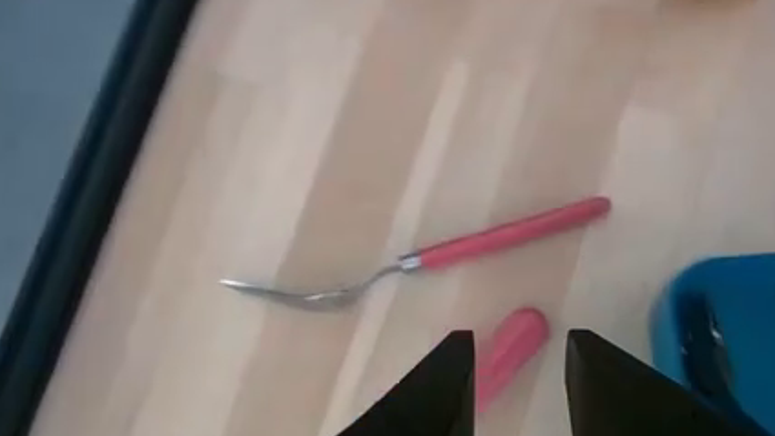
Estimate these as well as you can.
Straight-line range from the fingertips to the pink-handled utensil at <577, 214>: 19cm.
